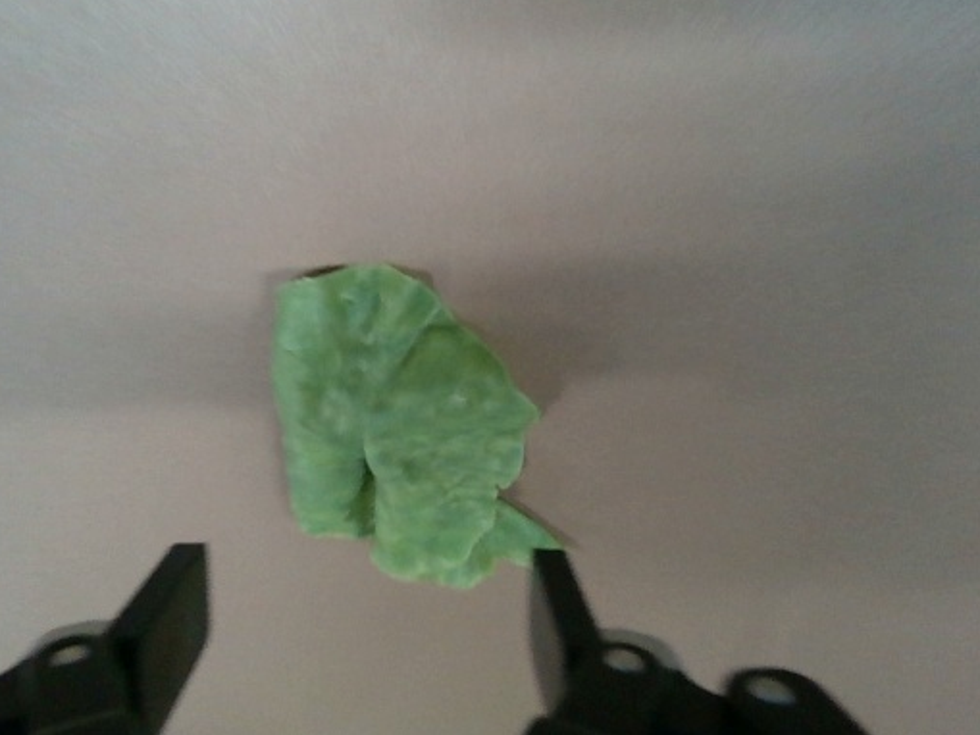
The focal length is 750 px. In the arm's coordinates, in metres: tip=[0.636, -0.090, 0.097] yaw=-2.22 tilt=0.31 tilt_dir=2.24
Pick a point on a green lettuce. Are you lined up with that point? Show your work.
Green lettuce: pixel (403, 416)
Going straight down, the gripper lands at: (402, 424)
Offset right in the picture ≈ 0.000 m
Offset up in the picture ≈ 0.003 m
Picture right, in the arm's axes = (cos(yaw), sin(yaw)) = (cos(-2.22), sin(-2.22)) = (-0.605, -0.797)
Picture up, in the arm's axes = (-sin(yaw), cos(yaw)) = (0.797, -0.605)
Move = offset right * picture right + offset up * picture up = 0.000 * (-0.605, -0.797) + 0.003 * (0.797, -0.605) = (0.002, -0.002) m
Target = tip + move = (0.636, -0.090) + (0.002, -0.002) = (0.638, -0.092) m
Distance to move = sqrt(0.002^2 + (-0.002)^2) = 0.003 m
Lined up (within 0.02 m)? 0.003 < 0.02, so yes
